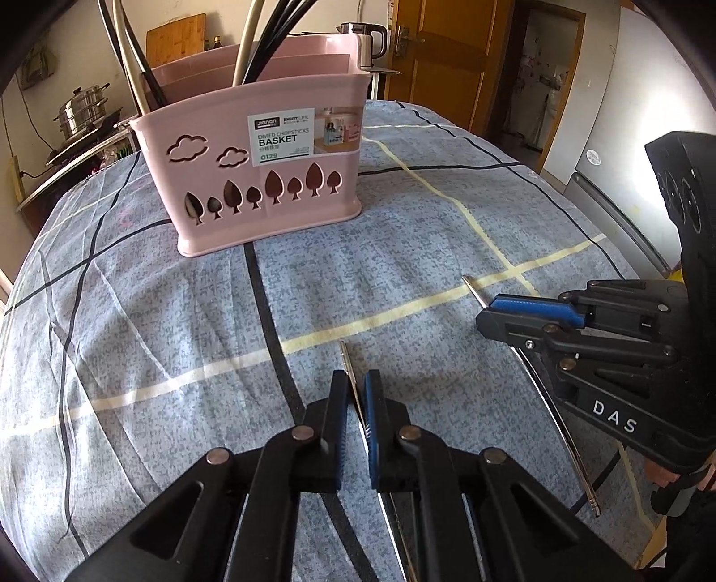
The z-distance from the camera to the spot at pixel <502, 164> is 291 mm.
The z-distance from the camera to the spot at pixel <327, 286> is 157 mm.
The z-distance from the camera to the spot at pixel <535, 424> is 113 mm.
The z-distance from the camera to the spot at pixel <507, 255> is 184 mm.
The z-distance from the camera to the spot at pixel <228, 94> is 99 mm.
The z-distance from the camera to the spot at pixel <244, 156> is 135 mm.
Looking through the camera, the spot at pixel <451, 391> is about 124 mm away.
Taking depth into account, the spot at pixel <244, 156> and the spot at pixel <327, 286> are 93 mm apart.
